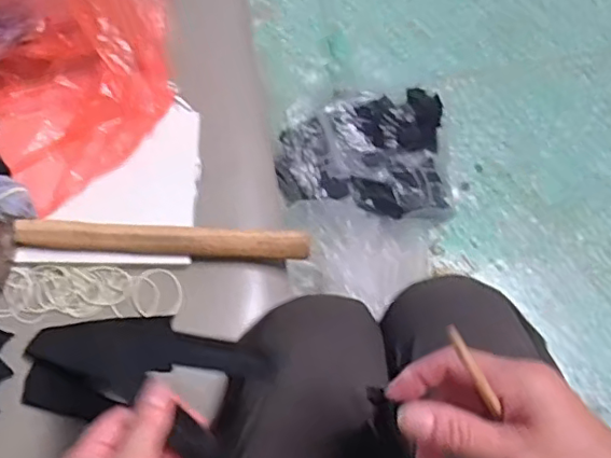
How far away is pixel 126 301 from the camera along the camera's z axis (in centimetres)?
56.4

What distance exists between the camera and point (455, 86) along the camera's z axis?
1130 millimetres

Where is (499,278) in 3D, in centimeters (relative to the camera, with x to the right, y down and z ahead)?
(29.4, 7.5, 101.7)

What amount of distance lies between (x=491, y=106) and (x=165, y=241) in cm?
77.6

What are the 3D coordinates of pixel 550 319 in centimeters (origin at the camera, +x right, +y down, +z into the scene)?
(36.5, 13.6, 101.1)

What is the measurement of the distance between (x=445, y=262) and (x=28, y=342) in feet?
2.184

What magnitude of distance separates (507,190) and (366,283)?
0.342m

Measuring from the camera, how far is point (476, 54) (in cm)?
118.1

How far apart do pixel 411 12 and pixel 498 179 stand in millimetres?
371

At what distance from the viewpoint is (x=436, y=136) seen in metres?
1.008

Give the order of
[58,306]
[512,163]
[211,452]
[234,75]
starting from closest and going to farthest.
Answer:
[211,452], [58,306], [234,75], [512,163]

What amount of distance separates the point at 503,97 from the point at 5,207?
2.967ft

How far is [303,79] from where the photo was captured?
104.9cm

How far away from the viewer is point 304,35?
114.7 cm

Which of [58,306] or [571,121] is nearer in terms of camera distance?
[58,306]

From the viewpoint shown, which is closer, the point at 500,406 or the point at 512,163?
the point at 500,406

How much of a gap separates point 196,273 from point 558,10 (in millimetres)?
1004

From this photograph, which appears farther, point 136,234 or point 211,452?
point 136,234

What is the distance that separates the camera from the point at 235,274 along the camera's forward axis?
58.8 centimetres

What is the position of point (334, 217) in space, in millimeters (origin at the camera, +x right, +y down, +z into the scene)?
(36, -18, 901)

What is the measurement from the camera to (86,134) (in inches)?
23.06

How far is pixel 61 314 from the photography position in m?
0.551

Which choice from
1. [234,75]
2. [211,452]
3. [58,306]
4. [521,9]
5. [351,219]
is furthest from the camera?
[521,9]
